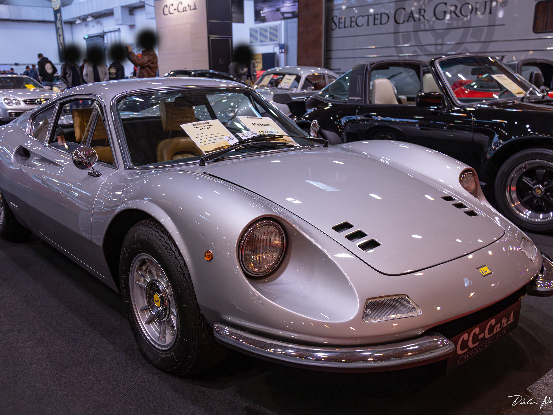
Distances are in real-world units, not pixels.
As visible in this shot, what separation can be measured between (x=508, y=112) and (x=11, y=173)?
11.9 feet

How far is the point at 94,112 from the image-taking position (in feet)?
8.07

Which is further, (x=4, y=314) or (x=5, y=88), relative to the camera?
(x=5, y=88)

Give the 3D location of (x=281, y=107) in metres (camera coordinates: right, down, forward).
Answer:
(0.09, -1.59, 7.41)

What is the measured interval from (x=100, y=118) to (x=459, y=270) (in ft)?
6.15

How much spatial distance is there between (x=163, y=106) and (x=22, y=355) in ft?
4.62

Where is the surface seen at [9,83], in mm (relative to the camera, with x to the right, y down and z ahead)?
(-6466, -2993, 11181)

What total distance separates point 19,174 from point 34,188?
268mm

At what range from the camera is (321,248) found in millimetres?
1576

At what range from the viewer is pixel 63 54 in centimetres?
1271

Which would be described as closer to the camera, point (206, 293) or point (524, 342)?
point (206, 293)

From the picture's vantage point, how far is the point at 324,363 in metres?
1.41

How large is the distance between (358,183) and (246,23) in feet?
65.1

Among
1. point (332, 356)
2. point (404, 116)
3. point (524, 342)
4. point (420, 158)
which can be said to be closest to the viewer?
point (332, 356)

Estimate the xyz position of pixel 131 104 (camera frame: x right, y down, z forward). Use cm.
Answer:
(-75, -53, 241)

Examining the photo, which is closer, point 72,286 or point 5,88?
point 72,286

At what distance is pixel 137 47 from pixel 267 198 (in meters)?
24.4

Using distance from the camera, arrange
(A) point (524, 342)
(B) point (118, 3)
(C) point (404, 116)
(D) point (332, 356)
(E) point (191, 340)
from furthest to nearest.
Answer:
(B) point (118, 3), (C) point (404, 116), (A) point (524, 342), (E) point (191, 340), (D) point (332, 356)

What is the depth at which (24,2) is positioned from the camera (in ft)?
101

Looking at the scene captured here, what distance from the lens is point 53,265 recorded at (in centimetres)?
307

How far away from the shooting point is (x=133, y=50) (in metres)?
26.0

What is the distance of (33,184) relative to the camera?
8.67 feet

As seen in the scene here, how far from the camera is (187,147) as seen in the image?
2.37 metres
